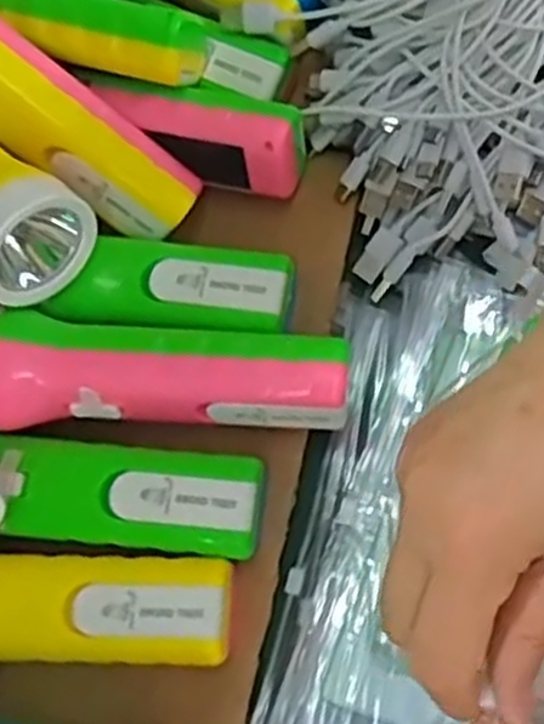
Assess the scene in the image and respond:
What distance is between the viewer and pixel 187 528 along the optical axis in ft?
1.220

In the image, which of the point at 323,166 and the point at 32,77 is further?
the point at 323,166

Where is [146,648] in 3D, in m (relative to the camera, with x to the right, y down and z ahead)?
(-0.048, 0.114, 0.364)

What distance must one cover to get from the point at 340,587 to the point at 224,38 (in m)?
0.265

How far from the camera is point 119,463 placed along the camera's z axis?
15.12 inches

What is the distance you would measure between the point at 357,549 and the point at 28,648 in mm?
139

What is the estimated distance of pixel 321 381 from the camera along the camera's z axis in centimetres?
36.8

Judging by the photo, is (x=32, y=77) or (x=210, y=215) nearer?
(x=32, y=77)

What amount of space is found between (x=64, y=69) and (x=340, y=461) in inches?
8.47

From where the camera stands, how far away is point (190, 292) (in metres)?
0.392

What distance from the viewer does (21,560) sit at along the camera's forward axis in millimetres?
380

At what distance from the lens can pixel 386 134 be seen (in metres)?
0.407

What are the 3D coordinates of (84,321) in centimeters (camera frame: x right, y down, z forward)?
(-8.1, -1.8, 39.9)

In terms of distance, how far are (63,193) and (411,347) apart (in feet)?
0.551

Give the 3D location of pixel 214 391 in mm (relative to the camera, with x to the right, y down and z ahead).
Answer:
(-23, 12, 376)

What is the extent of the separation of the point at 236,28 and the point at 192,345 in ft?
0.548

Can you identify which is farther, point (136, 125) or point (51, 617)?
point (136, 125)

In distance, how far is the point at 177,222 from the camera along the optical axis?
40.9 cm

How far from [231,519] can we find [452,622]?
127 mm

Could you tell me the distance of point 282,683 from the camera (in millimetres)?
385

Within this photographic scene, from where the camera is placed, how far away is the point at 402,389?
40.9 cm
